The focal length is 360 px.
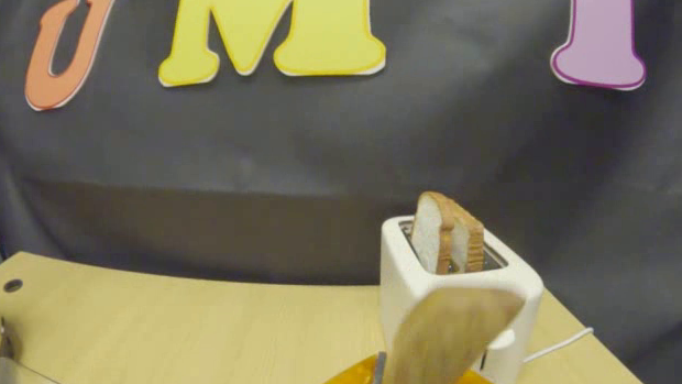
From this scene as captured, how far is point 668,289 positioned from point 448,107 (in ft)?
1.597

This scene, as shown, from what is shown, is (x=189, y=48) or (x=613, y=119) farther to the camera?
(x=189, y=48)

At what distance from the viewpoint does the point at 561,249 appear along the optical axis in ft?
1.573

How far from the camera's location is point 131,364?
13.31 inches

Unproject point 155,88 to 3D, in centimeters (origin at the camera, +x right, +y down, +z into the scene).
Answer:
(-29.4, -18.6, 49.0)

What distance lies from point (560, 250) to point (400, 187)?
28.4cm

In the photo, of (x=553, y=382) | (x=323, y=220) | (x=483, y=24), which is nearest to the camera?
(x=553, y=382)

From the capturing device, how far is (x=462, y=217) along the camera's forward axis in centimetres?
33.6

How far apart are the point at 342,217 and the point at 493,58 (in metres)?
0.303

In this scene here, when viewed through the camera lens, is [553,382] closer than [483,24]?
Yes

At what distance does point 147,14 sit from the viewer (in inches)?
18.62

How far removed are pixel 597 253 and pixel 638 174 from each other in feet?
0.516

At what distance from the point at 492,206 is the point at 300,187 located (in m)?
0.260

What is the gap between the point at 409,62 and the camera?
409 millimetres

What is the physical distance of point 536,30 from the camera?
1.157 ft

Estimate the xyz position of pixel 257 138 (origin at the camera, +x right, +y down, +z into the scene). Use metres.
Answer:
(-0.113, -0.083, 0.475)

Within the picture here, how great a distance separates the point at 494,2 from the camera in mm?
359

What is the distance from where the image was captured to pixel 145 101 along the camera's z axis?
49.6cm

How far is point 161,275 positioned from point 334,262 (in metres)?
0.335

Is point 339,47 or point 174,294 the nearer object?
point 339,47

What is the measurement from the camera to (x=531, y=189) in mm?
442

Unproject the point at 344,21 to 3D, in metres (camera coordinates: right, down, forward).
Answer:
(-0.004, -0.246, 0.415)

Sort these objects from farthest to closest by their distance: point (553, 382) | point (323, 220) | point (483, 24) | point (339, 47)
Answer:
1. point (323, 220)
2. point (339, 47)
3. point (483, 24)
4. point (553, 382)
